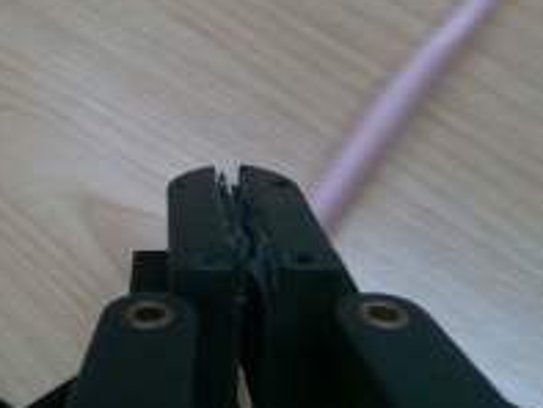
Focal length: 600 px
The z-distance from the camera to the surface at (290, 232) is 8.5 cm.
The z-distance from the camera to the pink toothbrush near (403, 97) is 15.3 cm.
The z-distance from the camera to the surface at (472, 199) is 14.1 cm.
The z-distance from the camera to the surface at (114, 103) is 15.4 cm.
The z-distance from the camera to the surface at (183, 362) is 6.2 cm.
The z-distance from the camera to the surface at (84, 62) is 16.0 cm.
